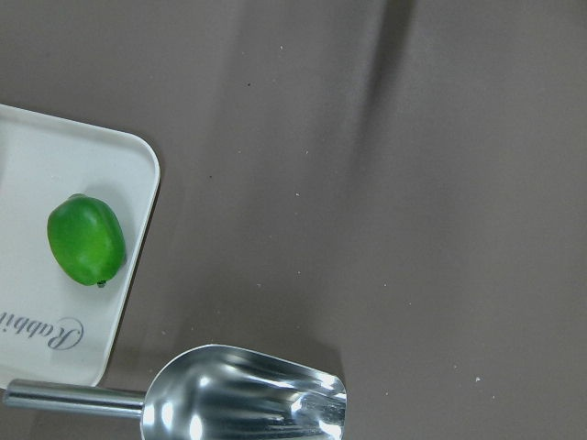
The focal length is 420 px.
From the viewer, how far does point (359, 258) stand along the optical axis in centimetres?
34.2

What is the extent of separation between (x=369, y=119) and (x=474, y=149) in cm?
8.9

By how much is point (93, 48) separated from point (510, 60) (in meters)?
0.361

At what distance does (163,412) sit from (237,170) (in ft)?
0.631

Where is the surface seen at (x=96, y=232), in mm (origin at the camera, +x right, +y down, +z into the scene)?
(-145, 10, 310)

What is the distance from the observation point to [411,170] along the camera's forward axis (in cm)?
34.8

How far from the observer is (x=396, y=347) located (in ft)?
1.090

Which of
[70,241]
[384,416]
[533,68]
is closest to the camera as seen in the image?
[70,241]

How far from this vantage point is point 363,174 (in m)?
0.350

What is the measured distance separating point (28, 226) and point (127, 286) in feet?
0.333

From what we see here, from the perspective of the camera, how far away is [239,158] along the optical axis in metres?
0.357

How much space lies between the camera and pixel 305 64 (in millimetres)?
363

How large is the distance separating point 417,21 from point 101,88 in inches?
11.02

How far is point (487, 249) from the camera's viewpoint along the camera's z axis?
0.338 m

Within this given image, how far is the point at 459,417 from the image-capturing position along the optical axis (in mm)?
323

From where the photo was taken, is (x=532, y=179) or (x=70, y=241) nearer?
(x=70, y=241)

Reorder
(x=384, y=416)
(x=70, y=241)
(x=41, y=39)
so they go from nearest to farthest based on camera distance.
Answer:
(x=70, y=241)
(x=384, y=416)
(x=41, y=39)

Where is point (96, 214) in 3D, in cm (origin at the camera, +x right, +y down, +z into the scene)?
(-14.7, -0.3, 31.5)

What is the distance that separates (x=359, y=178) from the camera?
35.0 cm

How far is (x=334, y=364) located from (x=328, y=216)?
0.117m

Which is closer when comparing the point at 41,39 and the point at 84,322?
the point at 84,322

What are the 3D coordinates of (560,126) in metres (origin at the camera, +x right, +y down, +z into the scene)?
(0.218, -0.076, 0.346)
